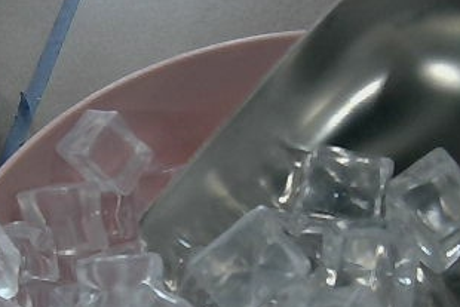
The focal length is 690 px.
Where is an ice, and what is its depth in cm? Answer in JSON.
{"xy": [95, 147], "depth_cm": 24.0}
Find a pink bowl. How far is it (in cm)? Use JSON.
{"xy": [174, 103], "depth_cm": 25.9}
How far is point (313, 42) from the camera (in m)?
0.210
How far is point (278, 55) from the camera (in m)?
0.257
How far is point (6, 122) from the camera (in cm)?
37.7
